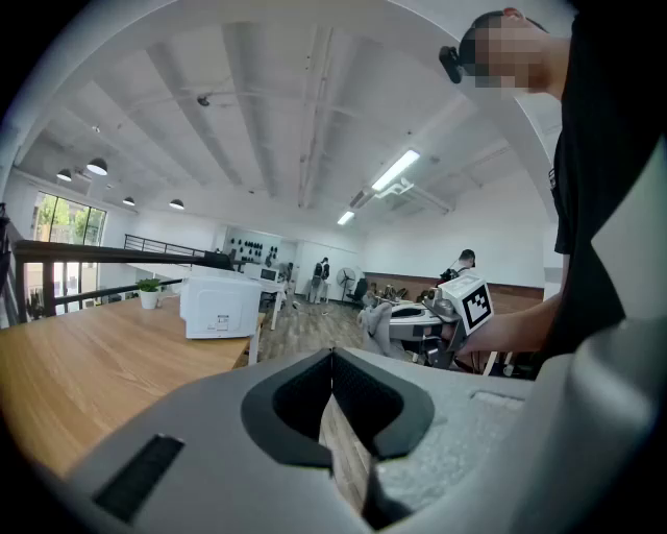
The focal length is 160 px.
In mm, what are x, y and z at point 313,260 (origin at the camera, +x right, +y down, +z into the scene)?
(-695, -283, 5654)

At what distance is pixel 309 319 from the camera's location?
3417 millimetres

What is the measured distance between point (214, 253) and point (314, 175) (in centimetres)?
304.6

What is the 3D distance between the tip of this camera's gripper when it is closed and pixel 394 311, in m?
0.19

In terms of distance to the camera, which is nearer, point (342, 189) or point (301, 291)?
point (342, 189)

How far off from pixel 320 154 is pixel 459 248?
10.572 feet

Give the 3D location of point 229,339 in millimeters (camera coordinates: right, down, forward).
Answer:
(-455, 317, 593)

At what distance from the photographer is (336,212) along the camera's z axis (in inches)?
220.39

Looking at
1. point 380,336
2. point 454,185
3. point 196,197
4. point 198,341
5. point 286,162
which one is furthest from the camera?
point 196,197

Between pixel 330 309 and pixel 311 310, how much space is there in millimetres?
758

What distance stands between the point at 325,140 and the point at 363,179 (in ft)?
4.34

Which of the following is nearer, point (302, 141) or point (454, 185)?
point (454, 185)

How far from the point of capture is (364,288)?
5467 mm

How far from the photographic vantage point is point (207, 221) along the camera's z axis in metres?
4.82

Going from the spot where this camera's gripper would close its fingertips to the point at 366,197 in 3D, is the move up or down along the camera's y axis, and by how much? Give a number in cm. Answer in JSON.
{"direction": "up", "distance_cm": 154.2}

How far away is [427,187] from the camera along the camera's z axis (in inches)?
107.83

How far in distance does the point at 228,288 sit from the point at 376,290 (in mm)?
4493

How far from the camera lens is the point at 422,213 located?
11.328 ft

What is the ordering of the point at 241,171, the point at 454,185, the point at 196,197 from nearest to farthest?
the point at 454,185 → the point at 241,171 → the point at 196,197

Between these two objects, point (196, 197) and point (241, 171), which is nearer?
point (241, 171)

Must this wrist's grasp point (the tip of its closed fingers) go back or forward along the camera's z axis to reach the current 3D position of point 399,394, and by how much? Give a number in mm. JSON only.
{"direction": "back", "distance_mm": 62}

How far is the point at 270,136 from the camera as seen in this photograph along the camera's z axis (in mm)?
2625

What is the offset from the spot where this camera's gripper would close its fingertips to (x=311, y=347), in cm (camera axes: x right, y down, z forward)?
(-32.5, 113.9, 208.5)

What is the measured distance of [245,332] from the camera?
24.95 inches

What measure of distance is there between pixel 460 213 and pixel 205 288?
369.7cm

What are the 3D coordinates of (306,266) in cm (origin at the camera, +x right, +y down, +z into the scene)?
(-91.7, -5.7, 562.1)

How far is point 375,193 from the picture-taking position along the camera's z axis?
2.88 metres
